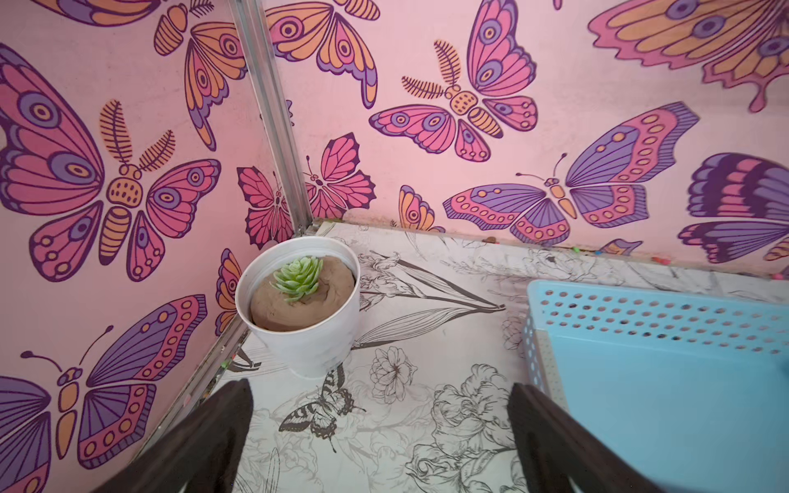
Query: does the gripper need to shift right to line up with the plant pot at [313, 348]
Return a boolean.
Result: False
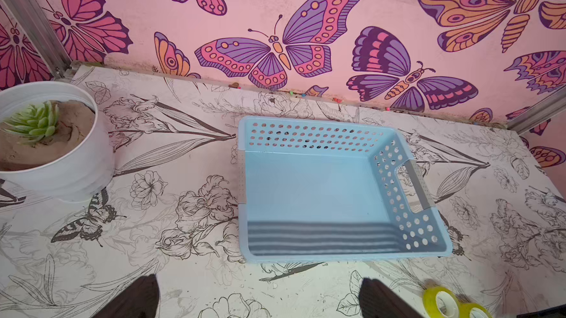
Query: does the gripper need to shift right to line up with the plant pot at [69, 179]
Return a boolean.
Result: False
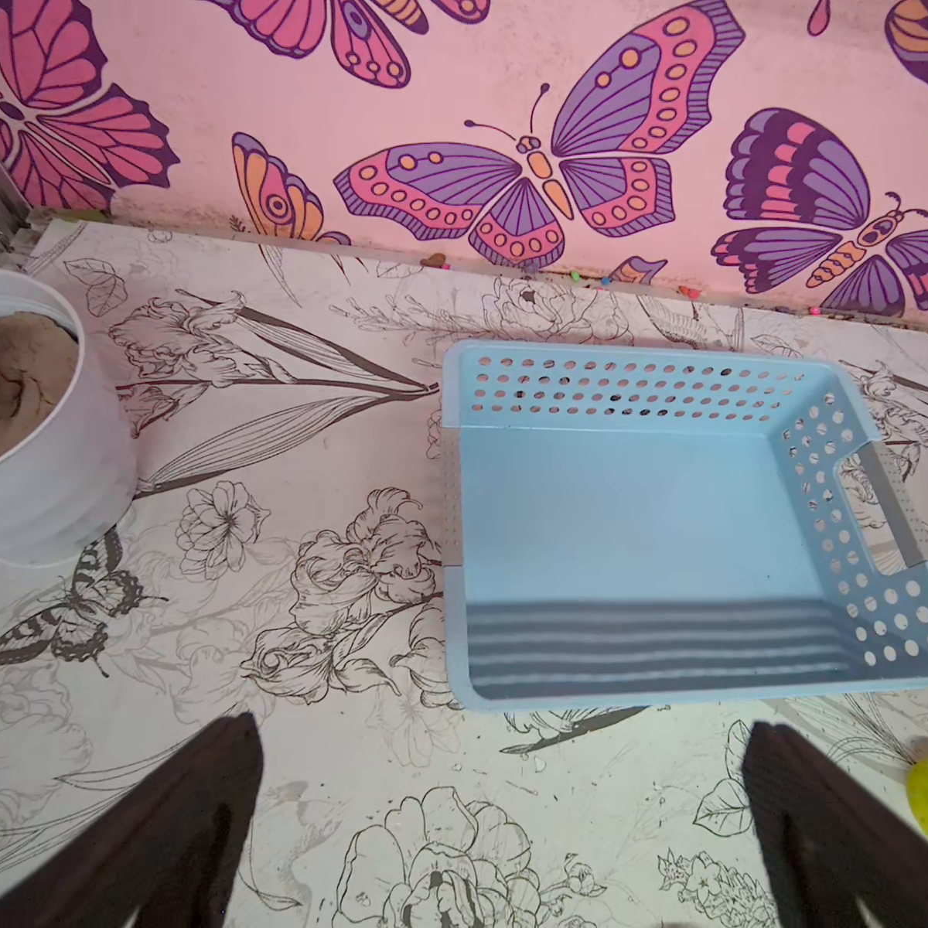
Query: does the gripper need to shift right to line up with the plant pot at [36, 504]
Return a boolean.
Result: False
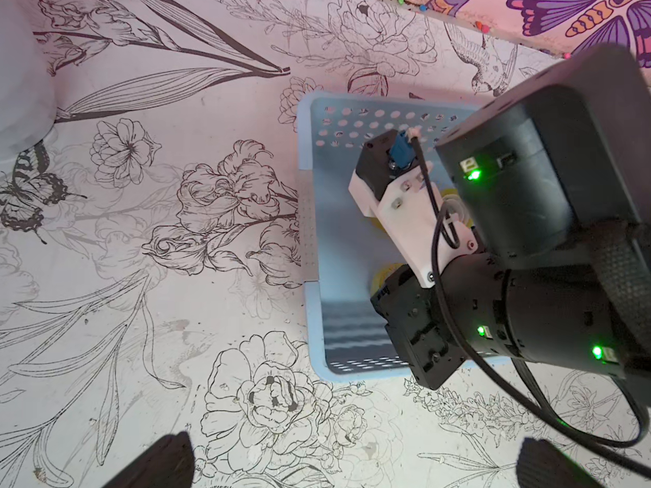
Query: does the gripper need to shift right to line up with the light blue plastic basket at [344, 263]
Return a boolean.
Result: False
